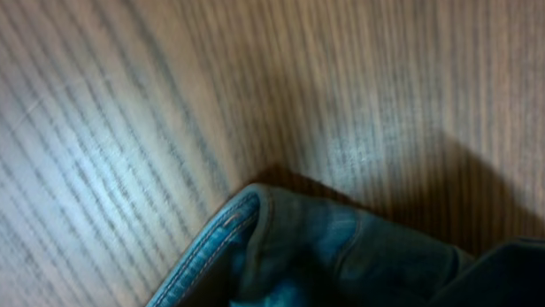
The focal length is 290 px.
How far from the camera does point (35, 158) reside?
0.307ft

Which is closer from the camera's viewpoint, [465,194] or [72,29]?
[72,29]

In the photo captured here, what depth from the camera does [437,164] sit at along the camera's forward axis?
0.101 m

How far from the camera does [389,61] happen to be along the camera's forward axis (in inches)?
3.57

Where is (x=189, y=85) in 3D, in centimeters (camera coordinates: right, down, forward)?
(-2.6, -2.1, 9.0)

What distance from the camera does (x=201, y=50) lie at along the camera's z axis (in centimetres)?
8.7

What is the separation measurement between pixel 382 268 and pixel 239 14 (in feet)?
0.318

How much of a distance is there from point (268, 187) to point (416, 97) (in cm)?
5.7

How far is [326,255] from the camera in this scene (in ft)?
0.321

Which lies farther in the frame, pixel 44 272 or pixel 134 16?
pixel 44 272

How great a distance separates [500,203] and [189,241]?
0.117 metres

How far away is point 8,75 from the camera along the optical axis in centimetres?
8.6

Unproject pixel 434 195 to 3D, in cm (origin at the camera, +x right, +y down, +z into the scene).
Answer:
(6.0, 1.6, 10.5)

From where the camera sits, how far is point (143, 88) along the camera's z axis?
89mm

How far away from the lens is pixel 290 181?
0.101 metres

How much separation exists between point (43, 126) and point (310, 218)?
0.092 metres

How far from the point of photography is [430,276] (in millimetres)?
102

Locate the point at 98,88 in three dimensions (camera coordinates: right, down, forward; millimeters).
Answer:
(-54, -20, 89)

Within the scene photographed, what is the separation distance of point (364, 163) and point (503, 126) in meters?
0.050

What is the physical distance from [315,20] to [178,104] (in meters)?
0.050
